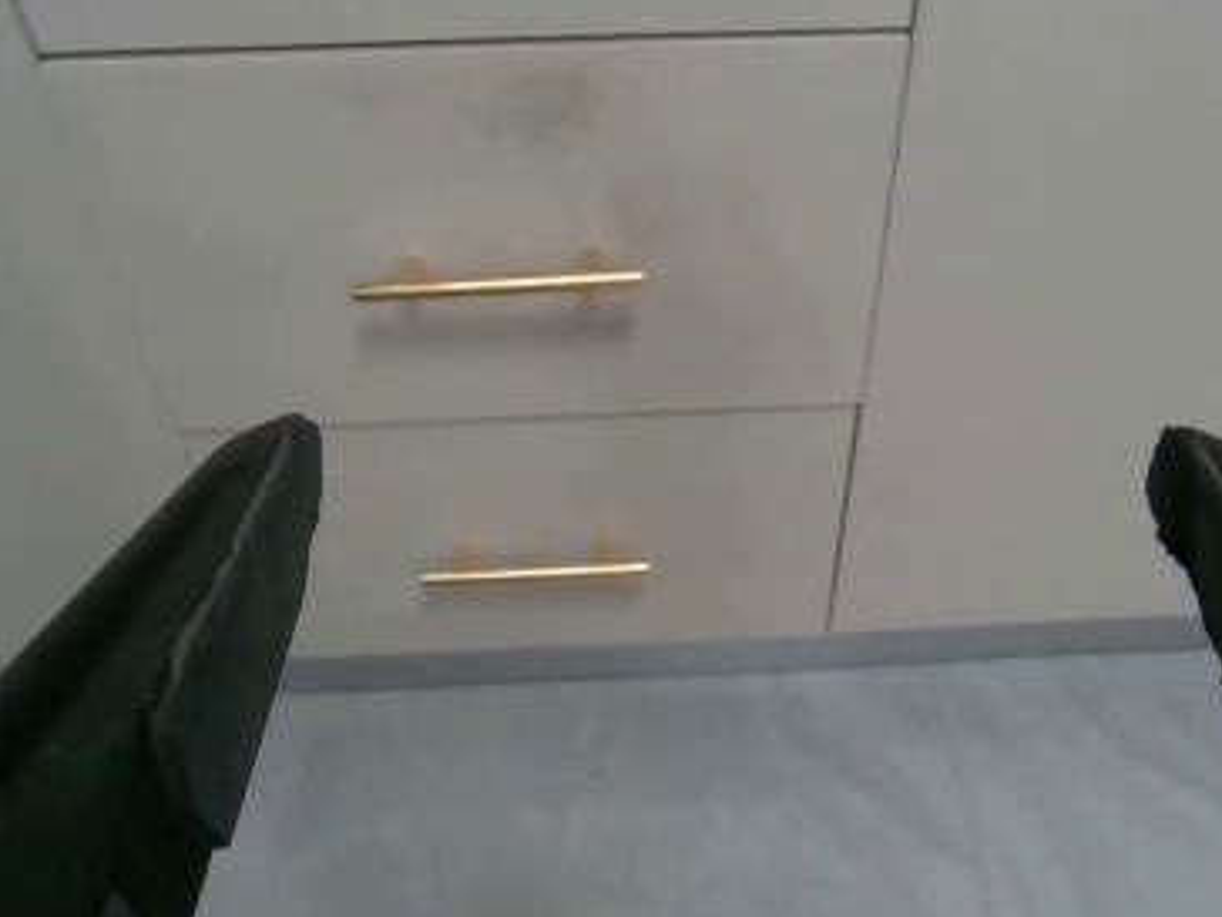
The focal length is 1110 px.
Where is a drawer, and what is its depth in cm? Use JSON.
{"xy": [290, 169], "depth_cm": 54.2}
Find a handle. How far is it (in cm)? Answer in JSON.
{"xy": [595, 277], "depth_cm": 57.8}
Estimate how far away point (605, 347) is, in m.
0.633
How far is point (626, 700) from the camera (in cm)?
85.9
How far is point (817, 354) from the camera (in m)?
0.643
